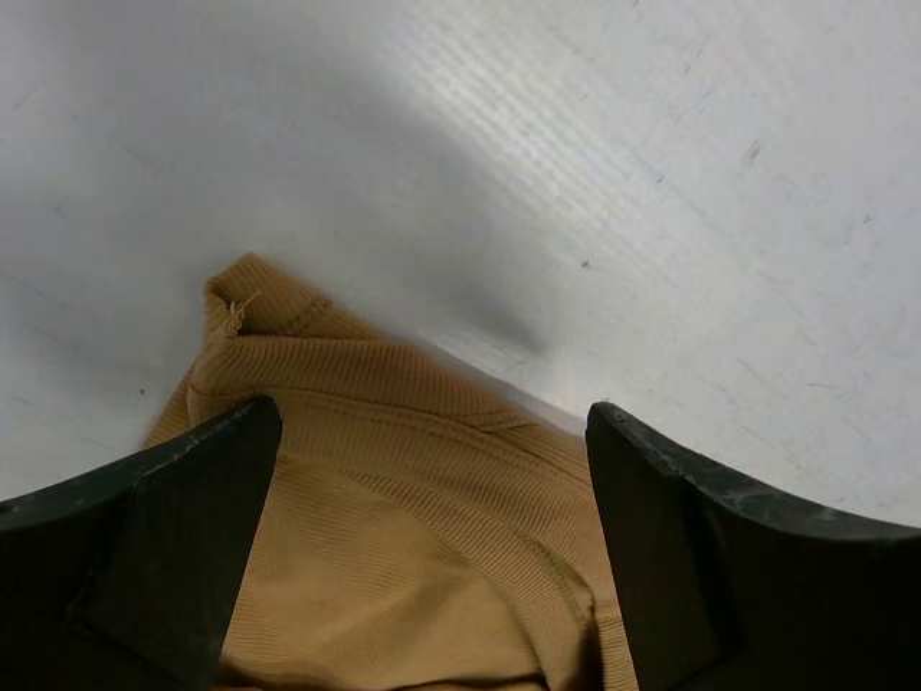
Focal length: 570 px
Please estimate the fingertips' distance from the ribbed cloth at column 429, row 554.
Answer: 65 mm.
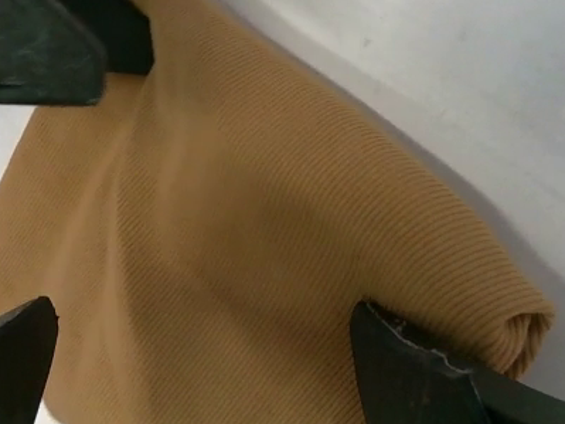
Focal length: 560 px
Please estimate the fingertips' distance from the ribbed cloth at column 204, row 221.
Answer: 37 mm.
